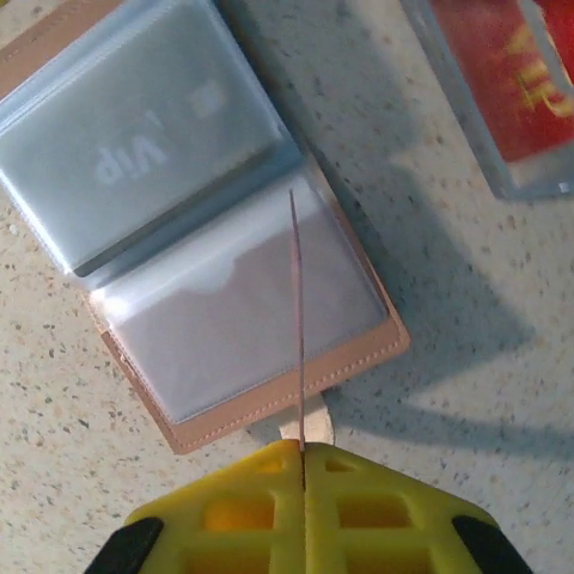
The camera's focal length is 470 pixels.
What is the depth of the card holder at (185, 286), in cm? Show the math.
Physical size ~ 9.2 cm
Opposite edges: (79, 278), (292, 138)
Apparent size = sqrt((292 - 79)**2 + (278 - 138)**2) = 255 px
Distance from the camera = focal length * physical size / apparent size = 470 * 9.2 / 255 = 17.0 cm
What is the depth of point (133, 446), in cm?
20.4
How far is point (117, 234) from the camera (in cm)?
16.4
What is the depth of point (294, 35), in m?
0.155
